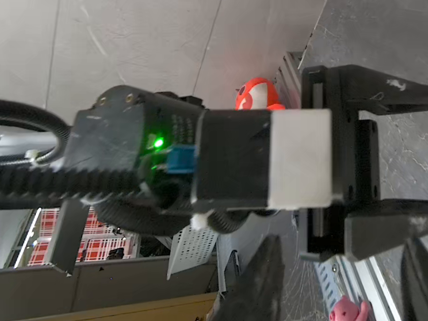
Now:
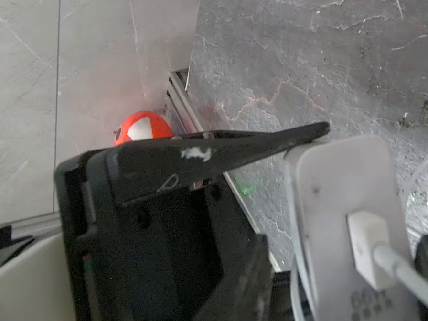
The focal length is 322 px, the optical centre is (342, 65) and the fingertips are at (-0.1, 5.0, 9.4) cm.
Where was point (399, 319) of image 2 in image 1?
out of view
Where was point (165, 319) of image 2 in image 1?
[350, 186]
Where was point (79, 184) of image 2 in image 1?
[312, 84]
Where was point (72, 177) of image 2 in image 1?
[311, 77]
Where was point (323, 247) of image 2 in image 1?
out of view
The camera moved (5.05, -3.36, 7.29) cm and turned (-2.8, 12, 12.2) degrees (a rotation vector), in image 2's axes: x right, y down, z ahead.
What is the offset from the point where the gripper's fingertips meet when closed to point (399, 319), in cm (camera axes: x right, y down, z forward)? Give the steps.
Match in image 1: out of view, so can't triangulate
Estimated depth ≈ 8.4 cm
Right of the camera ≈ 1.5 cm
Down from the camera ≈ 6.3 cm
From the fingertips = (right, down, depth) - fingertips = (1.5, 6.3, 8.4) - (-0.1, 5.0, 9.4) = (1.6, 1.3, -1.0) cm
Would closing now pinch that exact spot? yes
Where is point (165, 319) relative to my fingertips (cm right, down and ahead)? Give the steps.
Match in image 1: (350, 186)
Lens distortion: small
With the camera's turn undone = (350, 186) rotated by (2.8, -12, -12.2) degrees = (307, 172)
Disparity in y = 172 - 319 = -147 px
Pixels from centre = 172 - 65 = 107 px
Depth = (focal length * move down - pixels from centre * move ahead) / disparity = (322 * (-3.36) - 107 * 7.29) / (-147) = (-1081.92 - 780.03) / (-147) = -1861.95 / (-147) = 12.7 cm
Right of the camera ≈ -7.0 cm
Down from the camera ≈ 9.4 cm
From the fingertips = (right, down, depth) - fingertips = (-7.0, 9.4, 12.7) - (-0.1, 5.0, 9.4) = (-6.9, 4.4, 3.3) cm
Would closing now pinch that exact spot? no
